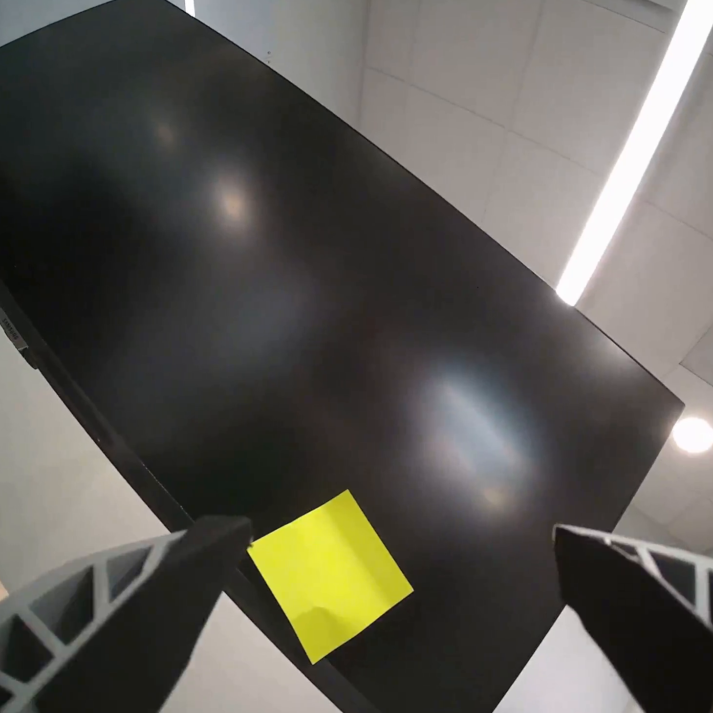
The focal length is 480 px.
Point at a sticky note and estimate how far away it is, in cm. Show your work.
Location: (325, 564)
Edge pixels: (300, 517), (363, 628)
Apparent size = √((363 − 300)² + (628 − 517)²) = 128 px
Real size ≈ 7.6 cm
Distance = focal length × real size / apparent size = 480 × 7.6 / 128 = 28.5 cm
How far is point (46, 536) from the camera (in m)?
2.305
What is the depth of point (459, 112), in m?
2.203
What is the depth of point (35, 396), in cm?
249.3
